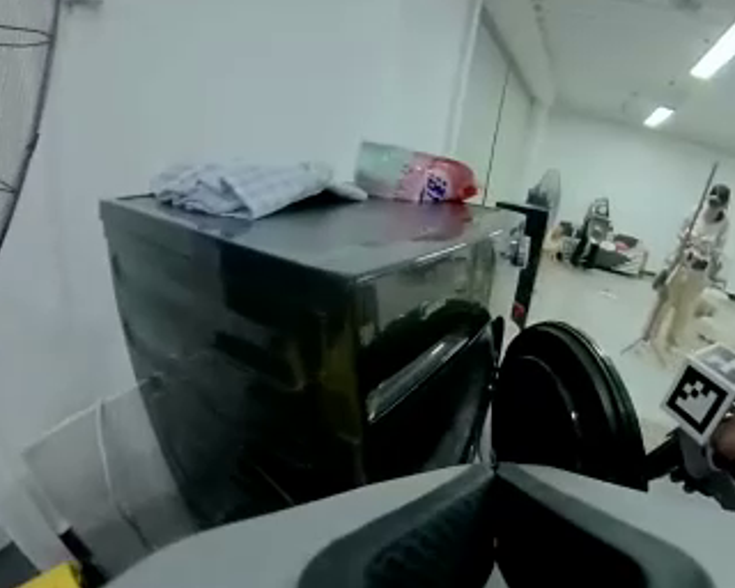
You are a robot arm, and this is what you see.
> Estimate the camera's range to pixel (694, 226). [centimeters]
188.4
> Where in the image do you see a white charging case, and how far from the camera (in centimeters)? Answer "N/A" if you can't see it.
N/A
